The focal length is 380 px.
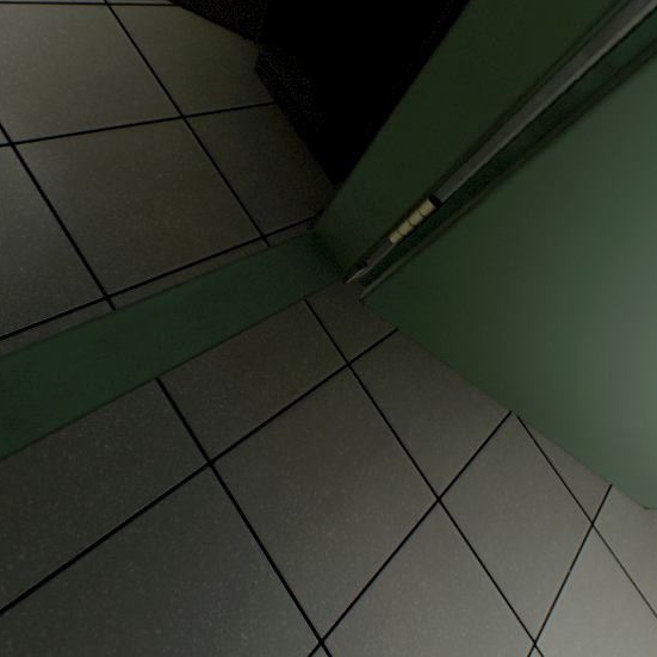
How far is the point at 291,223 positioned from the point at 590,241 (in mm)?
875

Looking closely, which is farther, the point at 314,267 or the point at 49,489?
the point at 314,267

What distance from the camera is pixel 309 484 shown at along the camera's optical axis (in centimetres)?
104

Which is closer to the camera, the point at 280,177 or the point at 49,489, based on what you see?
the point at 49,489

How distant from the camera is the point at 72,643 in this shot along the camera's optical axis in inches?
29.3

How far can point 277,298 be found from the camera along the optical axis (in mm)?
1164

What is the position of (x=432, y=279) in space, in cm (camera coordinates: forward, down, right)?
(107, -14, 29)

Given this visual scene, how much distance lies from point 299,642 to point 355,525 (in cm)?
29

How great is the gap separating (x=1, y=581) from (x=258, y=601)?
513mm

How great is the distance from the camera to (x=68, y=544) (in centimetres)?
79

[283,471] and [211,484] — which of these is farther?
[283,471]

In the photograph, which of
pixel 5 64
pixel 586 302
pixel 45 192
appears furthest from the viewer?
pixel 5 64

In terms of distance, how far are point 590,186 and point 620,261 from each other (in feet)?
0.64

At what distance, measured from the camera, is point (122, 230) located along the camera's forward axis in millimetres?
1061

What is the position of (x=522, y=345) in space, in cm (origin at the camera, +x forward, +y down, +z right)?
(112, 5, 57)

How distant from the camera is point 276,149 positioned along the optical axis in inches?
55.6

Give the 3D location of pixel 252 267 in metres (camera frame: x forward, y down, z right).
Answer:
(1.16, -0.19, -0.23)

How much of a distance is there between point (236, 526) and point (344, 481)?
312mm

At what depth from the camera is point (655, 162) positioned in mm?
649

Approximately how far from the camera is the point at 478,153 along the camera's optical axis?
0.85 metres

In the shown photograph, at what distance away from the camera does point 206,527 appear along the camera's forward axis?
0.91m

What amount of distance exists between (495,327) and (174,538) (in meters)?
0.99

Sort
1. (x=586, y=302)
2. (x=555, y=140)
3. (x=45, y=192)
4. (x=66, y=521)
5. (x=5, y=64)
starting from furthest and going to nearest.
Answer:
1. (x=5, y=64)
2. (x=45, y=192)
3. (x=586, y=302)
4. (x=66, y=521)
5. (x=555, y=140)
